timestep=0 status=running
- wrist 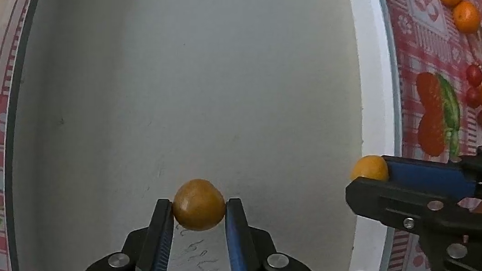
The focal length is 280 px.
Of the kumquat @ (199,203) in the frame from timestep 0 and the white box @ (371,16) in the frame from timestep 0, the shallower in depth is the kumquat.
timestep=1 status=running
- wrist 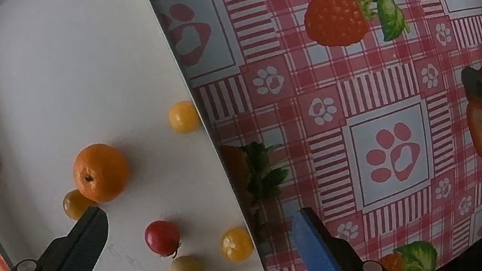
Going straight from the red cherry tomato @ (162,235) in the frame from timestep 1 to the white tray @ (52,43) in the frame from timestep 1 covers 6.7in.
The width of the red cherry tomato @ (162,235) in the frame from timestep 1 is 1.0in.
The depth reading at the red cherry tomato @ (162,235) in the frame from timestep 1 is 7.2in.
